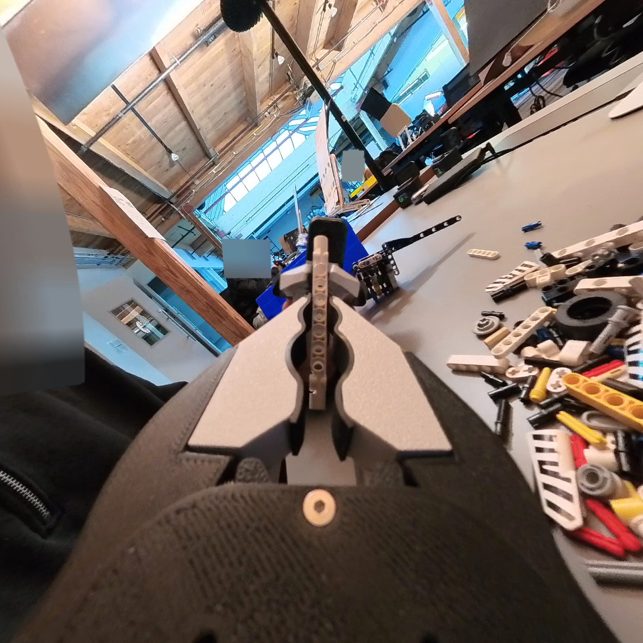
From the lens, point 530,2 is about 302 millimeters away.
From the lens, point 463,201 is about 468 millimeters away.
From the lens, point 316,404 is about 121 millimeters away.
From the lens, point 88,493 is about 219 millimeters away.
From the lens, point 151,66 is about 3214 millimeters away.
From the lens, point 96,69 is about 1765 millimeters away.
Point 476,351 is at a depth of 192 millimeters.
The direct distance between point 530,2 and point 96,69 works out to 2591 millimeters.
